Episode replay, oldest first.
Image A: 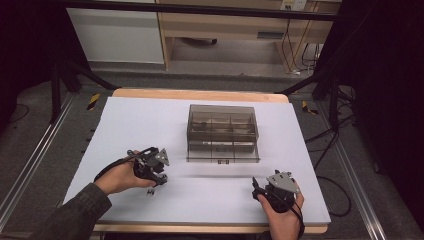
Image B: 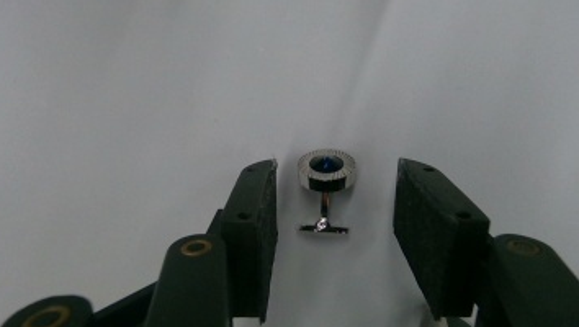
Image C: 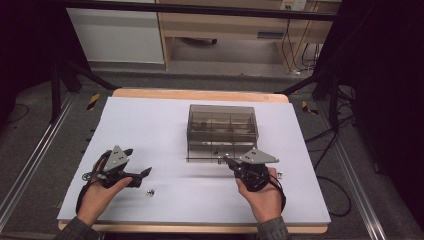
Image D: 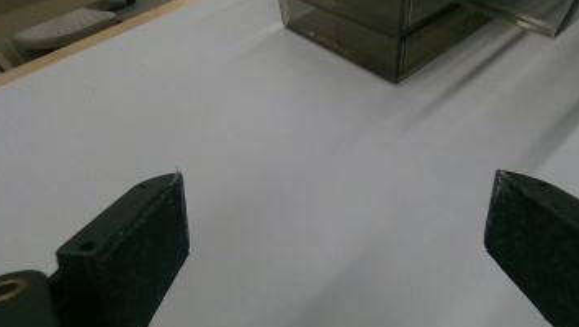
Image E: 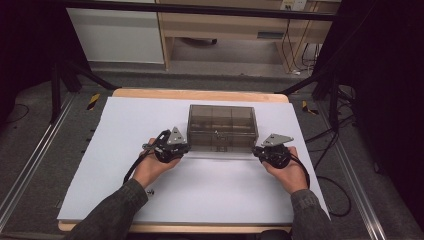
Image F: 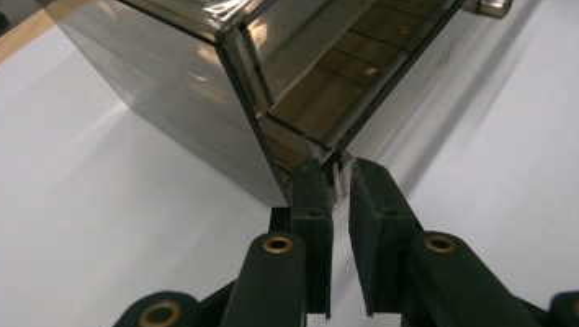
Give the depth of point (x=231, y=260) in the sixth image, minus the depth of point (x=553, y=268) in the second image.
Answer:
3.8 inches
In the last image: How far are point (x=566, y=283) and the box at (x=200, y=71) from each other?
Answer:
5.9 inches
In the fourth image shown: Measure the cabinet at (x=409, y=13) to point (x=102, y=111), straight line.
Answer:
9.2 inches
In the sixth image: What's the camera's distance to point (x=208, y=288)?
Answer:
5.9 inches
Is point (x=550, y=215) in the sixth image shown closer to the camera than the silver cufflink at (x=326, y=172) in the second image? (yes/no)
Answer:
no
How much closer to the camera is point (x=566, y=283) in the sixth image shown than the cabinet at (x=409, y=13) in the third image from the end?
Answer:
3.3 inches
